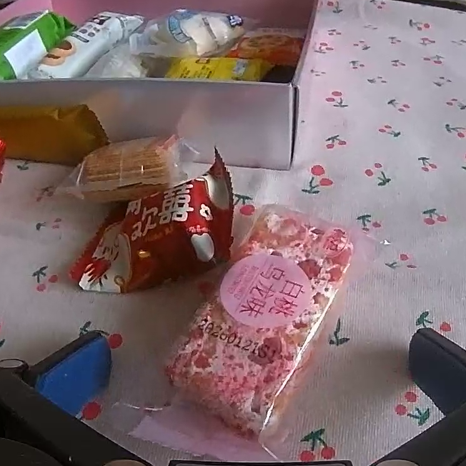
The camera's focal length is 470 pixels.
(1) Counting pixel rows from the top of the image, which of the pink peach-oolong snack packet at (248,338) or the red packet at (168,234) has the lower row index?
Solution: the red packet
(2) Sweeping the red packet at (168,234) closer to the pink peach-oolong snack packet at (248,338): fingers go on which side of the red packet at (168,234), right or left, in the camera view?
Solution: left
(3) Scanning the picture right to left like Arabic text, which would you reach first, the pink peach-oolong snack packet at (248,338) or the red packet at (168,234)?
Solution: the pink peach-oolong snack packet
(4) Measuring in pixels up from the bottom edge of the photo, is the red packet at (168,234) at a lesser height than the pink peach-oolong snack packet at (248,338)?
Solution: no
